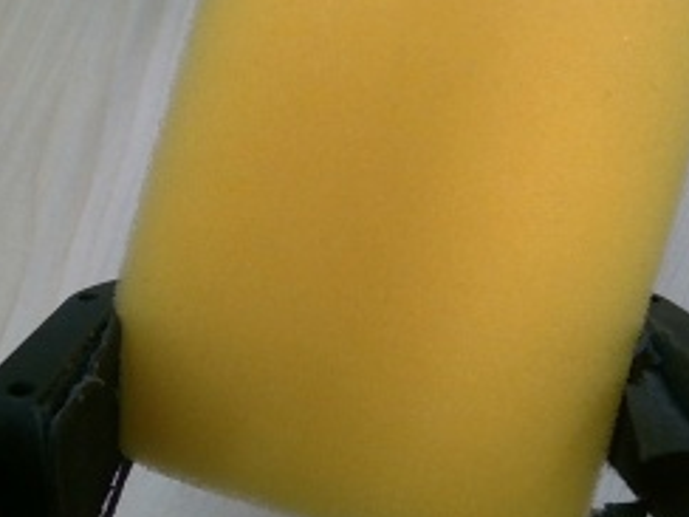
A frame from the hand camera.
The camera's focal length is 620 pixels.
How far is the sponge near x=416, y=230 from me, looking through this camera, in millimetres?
71 mm
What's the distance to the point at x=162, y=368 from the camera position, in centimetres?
8 cm
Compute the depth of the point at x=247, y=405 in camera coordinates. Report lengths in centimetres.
7 cm
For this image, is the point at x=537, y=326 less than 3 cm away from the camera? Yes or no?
no
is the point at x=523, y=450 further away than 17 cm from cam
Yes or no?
no
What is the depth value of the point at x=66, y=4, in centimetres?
24 cm
